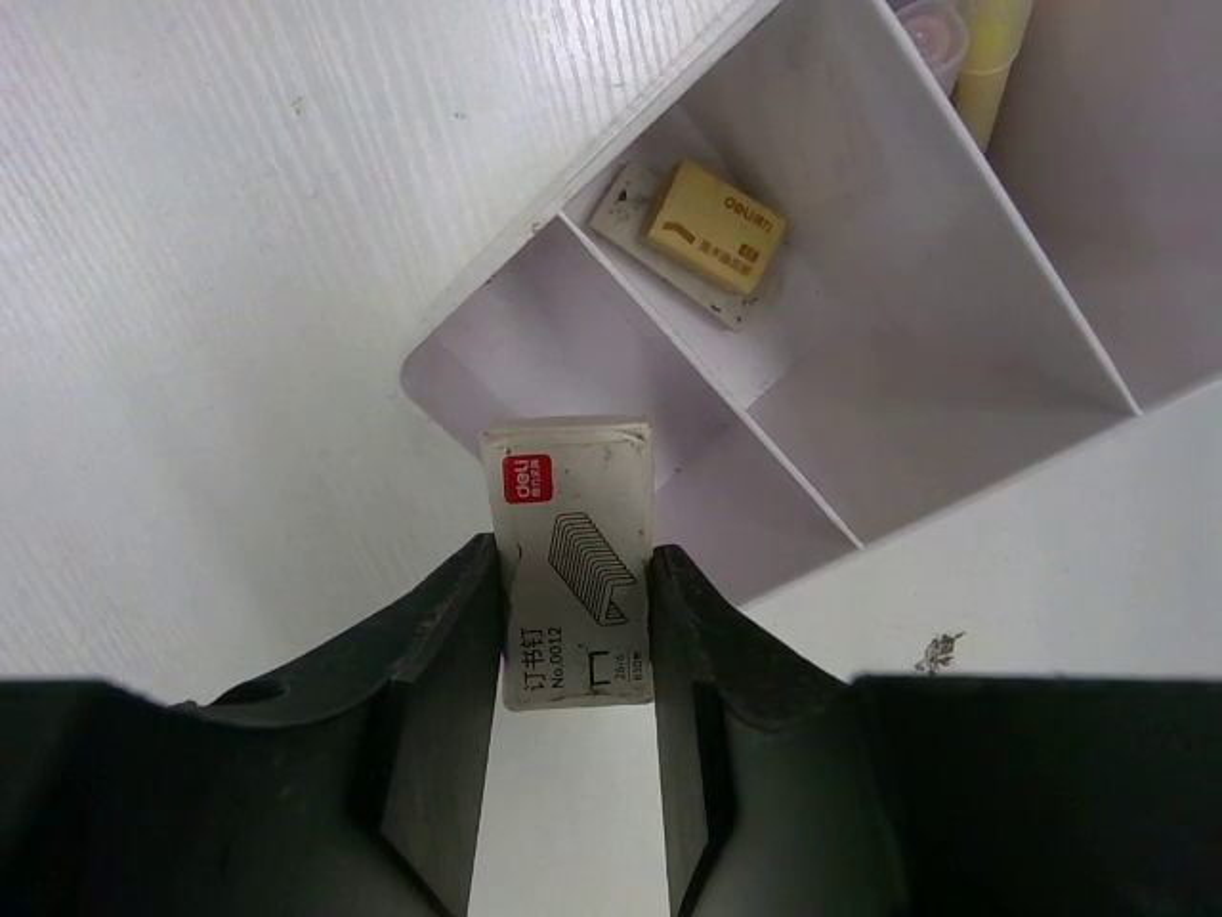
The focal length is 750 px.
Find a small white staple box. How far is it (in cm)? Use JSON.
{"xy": [571, 554], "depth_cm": 13.5}
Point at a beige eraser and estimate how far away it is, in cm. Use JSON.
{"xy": [711, 234], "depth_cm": 19.1}
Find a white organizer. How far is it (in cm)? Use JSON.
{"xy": [898, 287], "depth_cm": 16.7}
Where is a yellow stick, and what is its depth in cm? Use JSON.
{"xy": [984, 58], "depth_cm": 13.5}
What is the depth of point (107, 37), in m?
0.18
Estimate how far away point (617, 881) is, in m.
0.30
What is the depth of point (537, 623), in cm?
13.8
